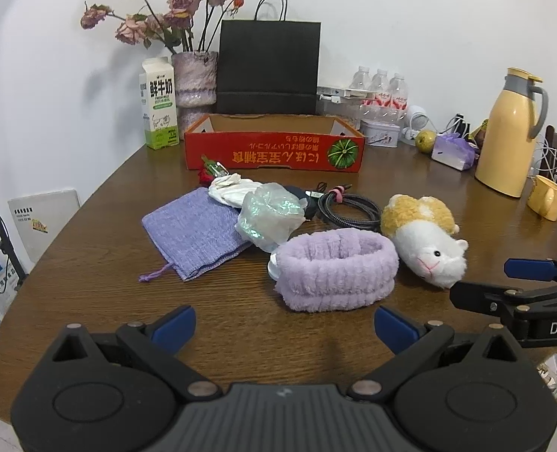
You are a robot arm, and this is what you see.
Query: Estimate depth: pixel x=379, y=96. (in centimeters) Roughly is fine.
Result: 73 centimeters
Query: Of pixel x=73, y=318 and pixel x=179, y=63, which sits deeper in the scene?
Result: Pixel x=179, y=63
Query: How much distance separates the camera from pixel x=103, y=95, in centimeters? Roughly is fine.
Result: 67 centimeters
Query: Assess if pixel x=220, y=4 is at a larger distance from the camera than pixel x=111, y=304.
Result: Yes
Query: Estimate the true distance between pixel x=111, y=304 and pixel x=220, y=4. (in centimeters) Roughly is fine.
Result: 63 centimeters
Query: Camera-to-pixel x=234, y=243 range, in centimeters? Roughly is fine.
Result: 27 centimeters
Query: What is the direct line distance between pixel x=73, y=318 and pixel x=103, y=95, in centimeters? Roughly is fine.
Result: 77 centimeters
